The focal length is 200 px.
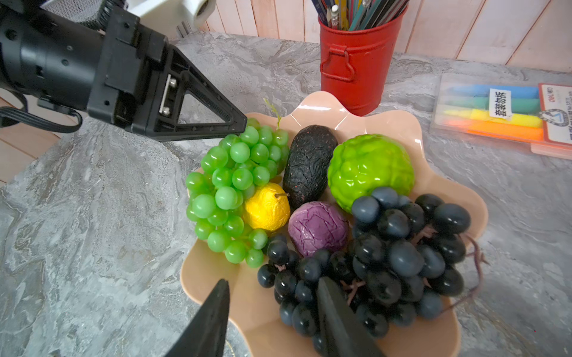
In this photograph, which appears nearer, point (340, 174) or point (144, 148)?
point (340, 174)

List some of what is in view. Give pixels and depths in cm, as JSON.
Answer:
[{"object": "black avocado", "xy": [309, 164], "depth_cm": 20.4}, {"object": "small purple ball", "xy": [319, 228], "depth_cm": 17.0}, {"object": "fruit bowl", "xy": [213, 271], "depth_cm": 17.9}, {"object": "bumpy green ball", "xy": [371, 167], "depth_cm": 15.6}, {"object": "small yellow fruit", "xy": [266, 207], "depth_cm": 19.0}, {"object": "bench", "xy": [92, 247], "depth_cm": 28.6}]

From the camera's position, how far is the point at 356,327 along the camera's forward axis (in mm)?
65

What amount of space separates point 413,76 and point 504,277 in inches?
10.75

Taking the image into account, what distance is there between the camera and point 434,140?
25.3 cm

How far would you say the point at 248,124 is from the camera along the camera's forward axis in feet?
0.733

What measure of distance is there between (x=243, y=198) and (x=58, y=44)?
159 mm

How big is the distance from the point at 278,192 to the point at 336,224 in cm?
6.0

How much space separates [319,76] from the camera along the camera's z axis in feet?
1.210

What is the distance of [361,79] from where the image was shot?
0.251m

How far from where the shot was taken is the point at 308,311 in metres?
0.131

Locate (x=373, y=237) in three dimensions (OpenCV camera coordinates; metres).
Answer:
(0.064, 0.037, 0.124)

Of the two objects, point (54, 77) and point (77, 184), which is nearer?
point (54, 77)

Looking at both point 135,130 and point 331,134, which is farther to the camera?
point 331,134

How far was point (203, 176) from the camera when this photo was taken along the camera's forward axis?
189 millimetres

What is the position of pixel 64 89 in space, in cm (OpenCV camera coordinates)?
(-13.8, -5.3, 13.3)

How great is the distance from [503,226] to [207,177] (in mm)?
288

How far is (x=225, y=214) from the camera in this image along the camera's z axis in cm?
17.8
